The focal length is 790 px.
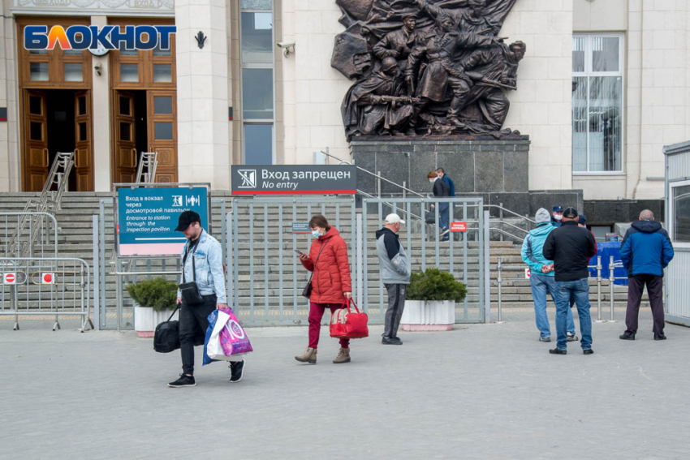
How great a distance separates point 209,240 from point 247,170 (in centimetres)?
585

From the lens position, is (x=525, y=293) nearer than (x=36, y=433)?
No

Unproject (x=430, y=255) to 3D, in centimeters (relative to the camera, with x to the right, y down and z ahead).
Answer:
(159, 48, 1467)

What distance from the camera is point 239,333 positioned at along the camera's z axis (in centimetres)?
813

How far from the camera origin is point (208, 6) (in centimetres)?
2256

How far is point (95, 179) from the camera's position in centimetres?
2506

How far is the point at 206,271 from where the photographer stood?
8.31 m

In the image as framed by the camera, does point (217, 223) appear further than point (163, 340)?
Yes

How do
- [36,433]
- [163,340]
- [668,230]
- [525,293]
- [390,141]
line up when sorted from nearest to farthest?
[36,433], [163,340], [668,230], [525,293], [390,141]

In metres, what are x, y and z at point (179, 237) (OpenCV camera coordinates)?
(-2.60, 0.12, 12.47)

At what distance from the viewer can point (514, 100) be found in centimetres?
2267

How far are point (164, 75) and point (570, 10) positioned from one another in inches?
499

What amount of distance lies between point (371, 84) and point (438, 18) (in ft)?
8.34

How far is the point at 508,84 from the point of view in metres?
22.1

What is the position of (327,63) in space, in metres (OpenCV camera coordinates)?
(-0.49, -4.72, 22.42)

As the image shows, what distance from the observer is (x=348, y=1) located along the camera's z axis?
72.1 feet

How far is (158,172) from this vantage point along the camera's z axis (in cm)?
2517

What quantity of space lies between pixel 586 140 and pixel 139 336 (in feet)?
57.4

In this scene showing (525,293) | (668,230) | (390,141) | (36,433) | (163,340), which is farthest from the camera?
(390,141)

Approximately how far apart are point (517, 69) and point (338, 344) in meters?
13.8

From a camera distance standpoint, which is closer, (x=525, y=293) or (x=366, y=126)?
(x=525, y=293)

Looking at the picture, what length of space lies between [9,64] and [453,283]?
60.0 ft

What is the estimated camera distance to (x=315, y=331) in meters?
9.48
